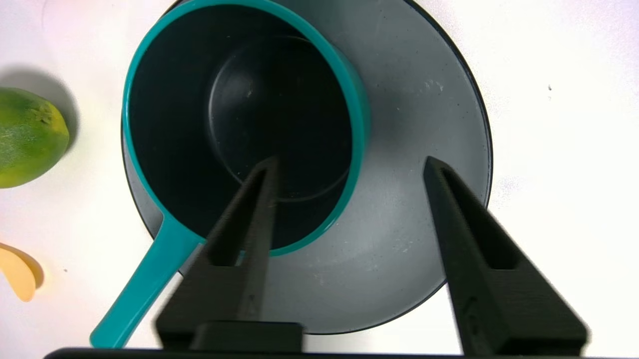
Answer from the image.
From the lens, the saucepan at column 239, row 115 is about 21.0cm away.
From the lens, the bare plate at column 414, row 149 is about 18.7cm away.
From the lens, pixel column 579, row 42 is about 16.6cm away.
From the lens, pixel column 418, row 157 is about 18.8cm away.
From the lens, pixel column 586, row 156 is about 17.8cm away.
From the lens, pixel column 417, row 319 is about 22.5cm away.
